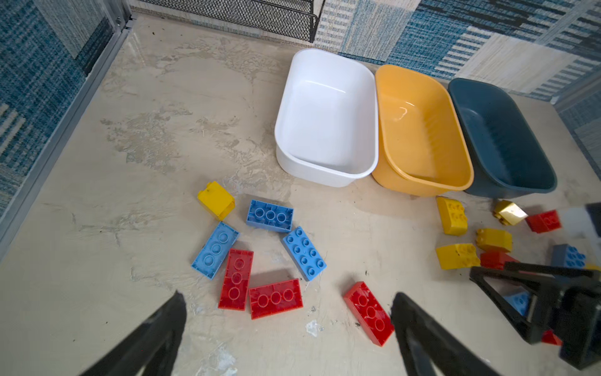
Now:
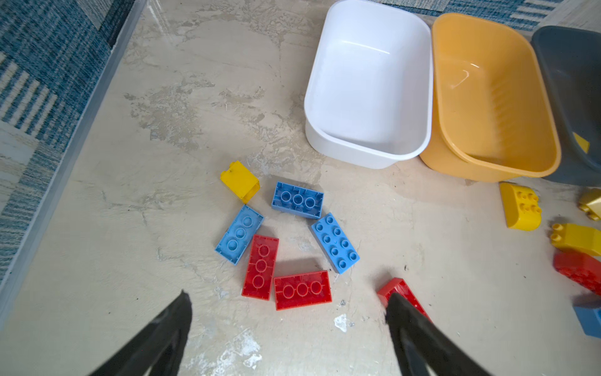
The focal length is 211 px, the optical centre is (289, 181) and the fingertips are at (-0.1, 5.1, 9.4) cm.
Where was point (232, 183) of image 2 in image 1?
[209, 202]
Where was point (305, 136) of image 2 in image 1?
[276, 159]
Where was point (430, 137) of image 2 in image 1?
[377, 159]
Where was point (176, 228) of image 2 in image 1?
[151, 248]
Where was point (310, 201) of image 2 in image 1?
[281, 217]
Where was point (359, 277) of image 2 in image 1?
[326, 283]
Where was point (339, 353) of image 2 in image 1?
[311, 357]
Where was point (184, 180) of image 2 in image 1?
[160, 201]
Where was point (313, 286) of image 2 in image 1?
[286, 294]
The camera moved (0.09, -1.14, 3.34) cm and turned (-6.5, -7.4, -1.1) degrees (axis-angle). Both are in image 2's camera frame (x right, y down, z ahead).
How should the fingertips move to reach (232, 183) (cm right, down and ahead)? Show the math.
Match in image 1: (209, 202)
Lens distortion: small
Without the rotation = (209, 202) rotated by (6.5, 7.4, 1.1) degrees = (239, 176)
Disparity in x = 239 − 232 = 7 px, too small to triangulate
Estimated depth ≈ 26.2 cm
Right of the camera = (x − centre x) × depth / focal length = (232 − 289) × 26.2 / 211 = -7.1 cm
Down from the camera = (y − centre y) × depth / focal length = (183 − 181) × 26.2 / 211 = 0.2 cm
From the fingertips = (right, down, depth) − fingertips = (-7.1, 0.2, 26.2) − (-0.1, 5.1, 9.4) = (-7.0, -4.9, 16.8) cm
Between the fingers? no
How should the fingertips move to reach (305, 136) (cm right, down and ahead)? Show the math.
Match in image 1: (276, 159)
Lens distortion: small
Without the rotation = (276, 159) rotated by (6.5, 7.4, 1.1) degrees = (304, 134)
Disparity in y = 134 − 136 = -2 px, too small to triangulate
Estimated depth ≈ 32.3 cm
Right of the camera ≈ 2.5 cm
Down from the camera ≈ -6.5 cm
From the fingertips = (right, down, depth) − fingertips = (2.5, -6.5, 32.3) − (-0.1, 5.1, 9.4) = (2.6, -11.6, 22.9) cm
Between the fingers? no
